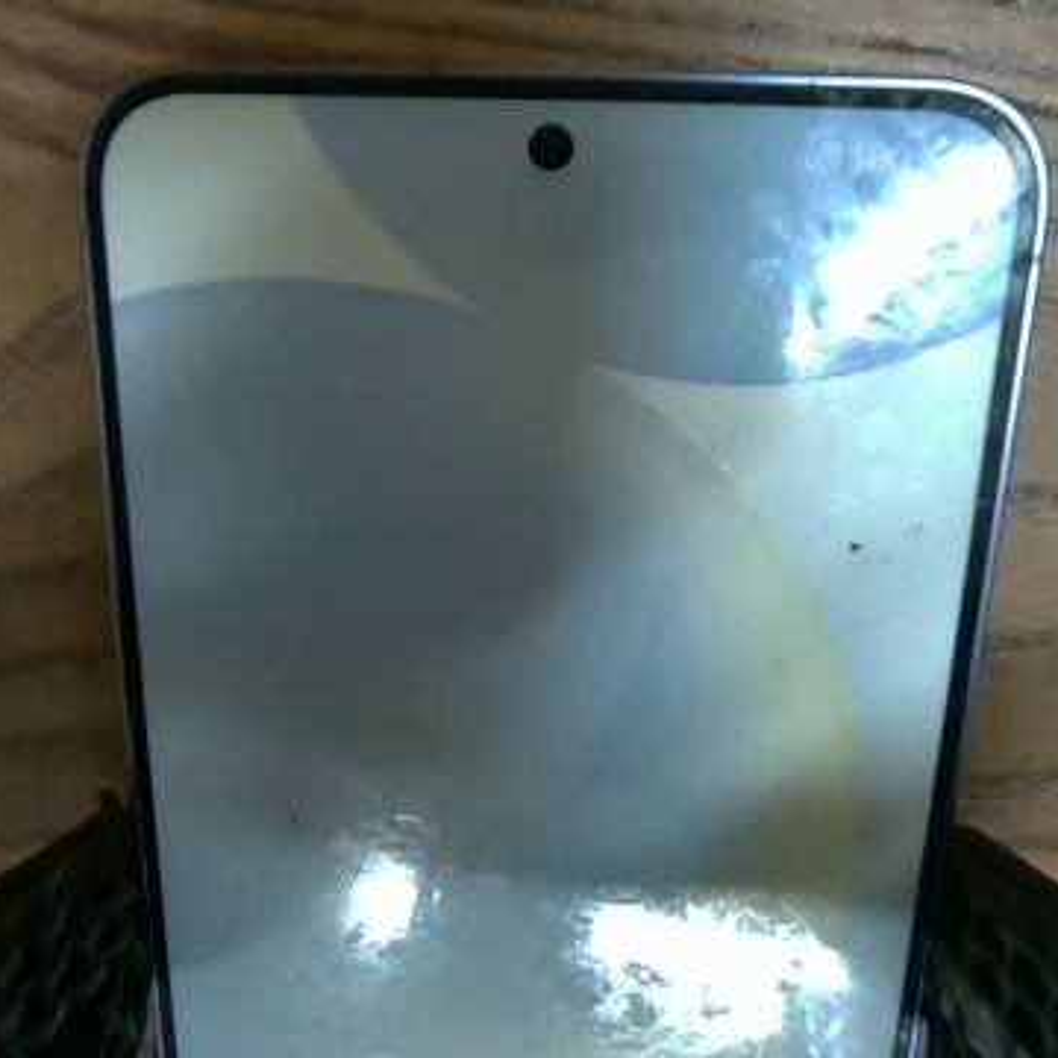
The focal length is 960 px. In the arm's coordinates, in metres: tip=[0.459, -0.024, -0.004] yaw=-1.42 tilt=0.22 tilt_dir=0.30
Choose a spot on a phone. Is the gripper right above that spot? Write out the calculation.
Phone: pixel (562, 339)
Spot straight below the gripper: (539, 868)
Gap right in the image ≈ 0.002 m
Gap up in the image ≈ 0.052 m
Image right, in the arm's axes = (cos(yaw), sin(yaw)) = (cos(-1.42), sin(-1.42)) = (0.150, -0.989)
Image up, in the arm's axes = (-sin(yaw), cos(yaw)) = (0.989, 0.150)
Move = gap right × image right + gap up × image up = 0.002 × (0.150, -0.989) + 0.052 × (0.989, 0.150) = (0.052, 0.006) m
Goal = tip + move = (0.459, -0.024) + (0.052, 0.006) = (0.511, -0.018) m
Length of the move = √(0.052² + 0.006²) = 0.052 m
Lined up (within 0.02 m)? 0.052 ≥ 0.02, so no
